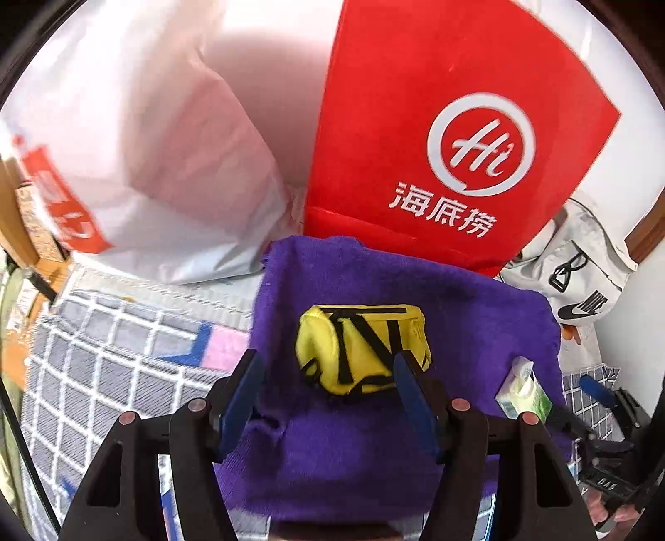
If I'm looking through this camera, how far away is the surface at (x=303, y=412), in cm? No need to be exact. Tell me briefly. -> The estimated depth of the surface at (x=303, y=412) from the camera is 17 cm.
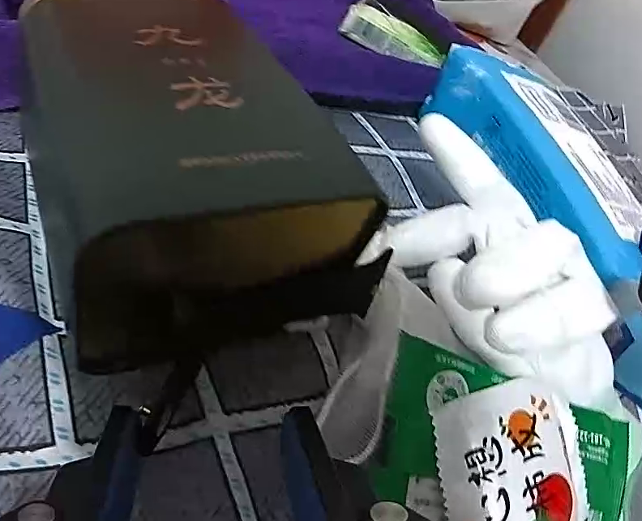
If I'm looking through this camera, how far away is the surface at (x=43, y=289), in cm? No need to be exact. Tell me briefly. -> The estimated depth of the surface at (x=43, y=289) from the camera is 13 cm.
